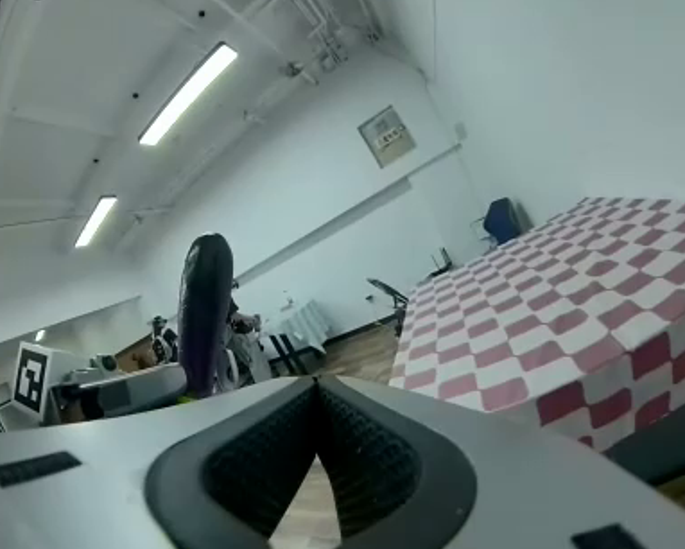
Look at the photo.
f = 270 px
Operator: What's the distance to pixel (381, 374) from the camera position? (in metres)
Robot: 2.32
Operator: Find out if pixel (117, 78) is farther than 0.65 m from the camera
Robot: Yes
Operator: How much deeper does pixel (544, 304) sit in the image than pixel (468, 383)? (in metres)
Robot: 0.08
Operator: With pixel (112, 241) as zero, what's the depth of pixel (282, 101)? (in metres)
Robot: -1.03
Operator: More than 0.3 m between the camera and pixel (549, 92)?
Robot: Yes
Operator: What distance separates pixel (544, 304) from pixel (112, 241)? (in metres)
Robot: 5.81
